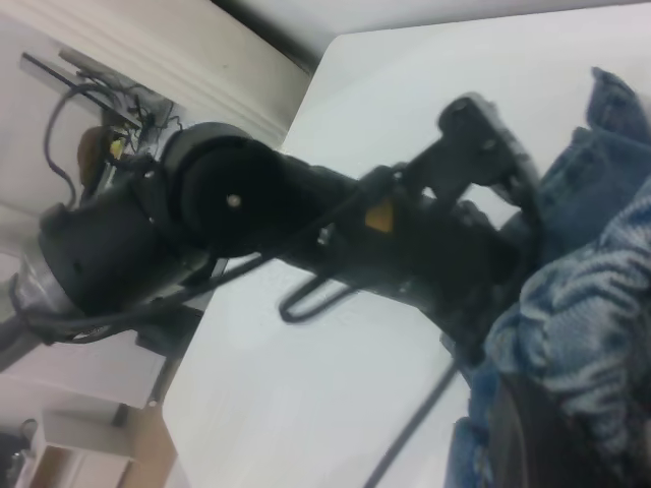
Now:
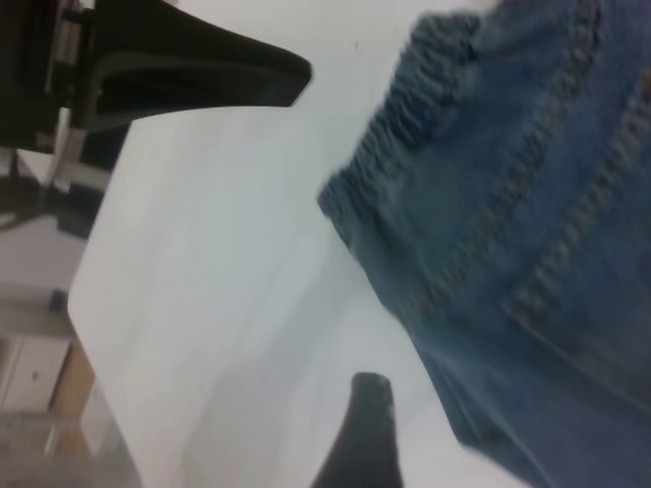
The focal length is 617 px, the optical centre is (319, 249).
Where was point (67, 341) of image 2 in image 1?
[126, 457]
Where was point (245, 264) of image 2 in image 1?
[339, 374]
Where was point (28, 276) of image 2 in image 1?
[98, 391]
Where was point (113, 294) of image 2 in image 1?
[208, 401]
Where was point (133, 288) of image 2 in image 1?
[228, 395]
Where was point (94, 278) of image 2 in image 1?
[189, 386]
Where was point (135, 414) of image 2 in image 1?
out of view
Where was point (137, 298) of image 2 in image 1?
[232, 404]
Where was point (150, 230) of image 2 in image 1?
[247, 342]
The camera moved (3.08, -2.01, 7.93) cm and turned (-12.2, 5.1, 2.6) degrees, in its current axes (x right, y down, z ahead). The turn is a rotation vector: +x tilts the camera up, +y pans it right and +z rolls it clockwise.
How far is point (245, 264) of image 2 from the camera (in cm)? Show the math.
In image 1: (339, 374)
Lens distortion: small
Without the rotation = (339, 374) rotated by (12.2, -5.1, -2.6) degrees = (287, 241)
Disparity in x = 287 - 245 = 42 px
Pixels from centre = 287 - 319 = -32 px
Depth = (focal length * move right - pixels from centre * move ahead) / disparity = (617 * 3.08 - (-32) * 7.93) / 42 = (1900.36 - (-253.76)) / 42 = 2154.12 / 42 = 51.3 cm
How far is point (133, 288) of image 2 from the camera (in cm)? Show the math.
In image 1: (228, 395)
Lens distortion: small
Without the rotation = (228, 395) rotated by (12.2, -5.1, -2.6) degrees = (178, 267)
Disparity in x = 178 - 133 = 45 px
Pixels from centre = 178 - 319 = -141 px
Depth = (focal length * move right - pixels from centre * move ahead) / disparity = (617 * 3.08 - (-141) * 7.93) / 45 = (1900.36 - (-1118.13)) / 45 = 3018.49 / 45 = 67.1 cm
